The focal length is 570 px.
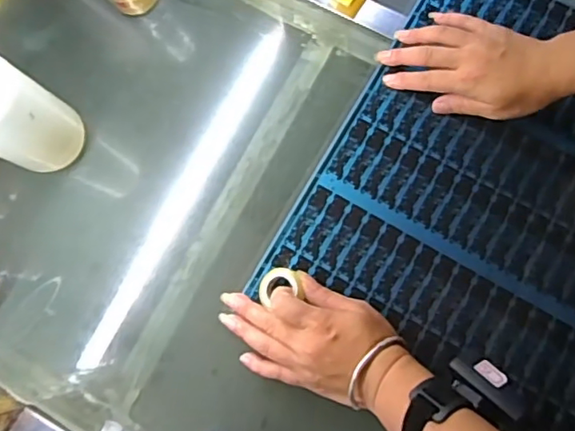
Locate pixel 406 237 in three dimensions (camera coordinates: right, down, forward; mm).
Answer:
(114, 20, 536)

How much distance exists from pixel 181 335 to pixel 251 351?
0.233 feet

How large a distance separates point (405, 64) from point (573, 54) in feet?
0.510

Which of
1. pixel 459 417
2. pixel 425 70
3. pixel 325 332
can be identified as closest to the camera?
pixel 459 417

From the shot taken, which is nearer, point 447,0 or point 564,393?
point 564,393

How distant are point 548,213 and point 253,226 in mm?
280

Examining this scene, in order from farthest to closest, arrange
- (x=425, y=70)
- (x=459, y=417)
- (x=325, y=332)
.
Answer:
(x=425, y=70) → (x=325, y=332) → (x=459, y=417)

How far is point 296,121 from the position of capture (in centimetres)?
56.1

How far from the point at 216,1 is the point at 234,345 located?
36.4 centimetres

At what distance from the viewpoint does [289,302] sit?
0.496 m

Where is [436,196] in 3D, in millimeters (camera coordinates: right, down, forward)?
(145, -19, 541)

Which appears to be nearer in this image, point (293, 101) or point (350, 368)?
point (350, 368)

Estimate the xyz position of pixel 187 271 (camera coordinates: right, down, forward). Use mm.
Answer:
(-94, 52, 566)

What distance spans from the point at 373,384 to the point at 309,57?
1.074 ft

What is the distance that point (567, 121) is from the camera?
0.531 m

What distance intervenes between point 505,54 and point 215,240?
326 millimetres

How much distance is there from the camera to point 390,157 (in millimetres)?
553

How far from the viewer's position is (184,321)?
0.557m

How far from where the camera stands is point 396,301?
20.77 inches

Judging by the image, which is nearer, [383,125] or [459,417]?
[459,417]

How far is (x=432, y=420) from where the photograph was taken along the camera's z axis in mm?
414

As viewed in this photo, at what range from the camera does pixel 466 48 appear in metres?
0.522

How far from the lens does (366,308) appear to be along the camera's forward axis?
0.504 meters
